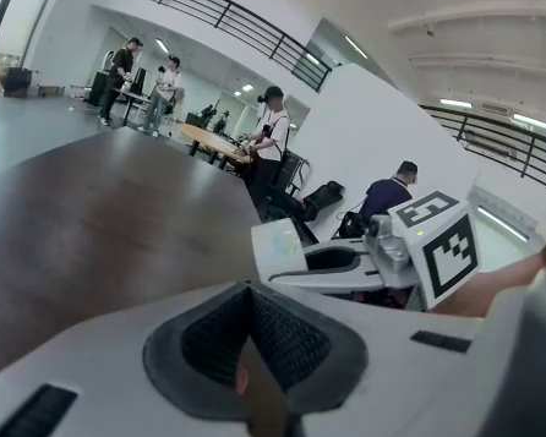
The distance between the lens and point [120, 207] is 37.7 centimeters.
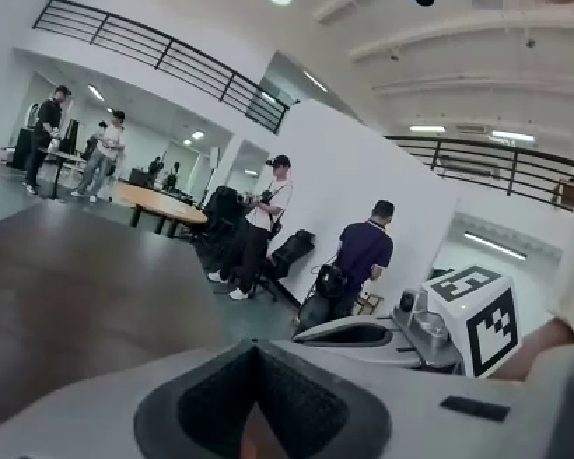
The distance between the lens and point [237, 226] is 300.1 centimeters.
